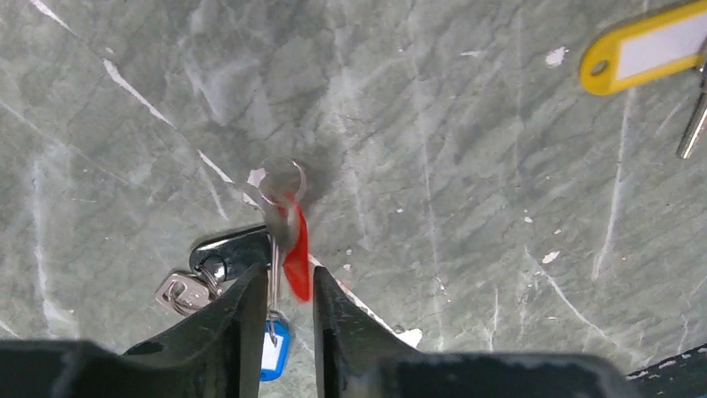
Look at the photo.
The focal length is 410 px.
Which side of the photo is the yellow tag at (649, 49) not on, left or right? left
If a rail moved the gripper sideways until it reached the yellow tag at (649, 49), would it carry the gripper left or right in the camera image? right
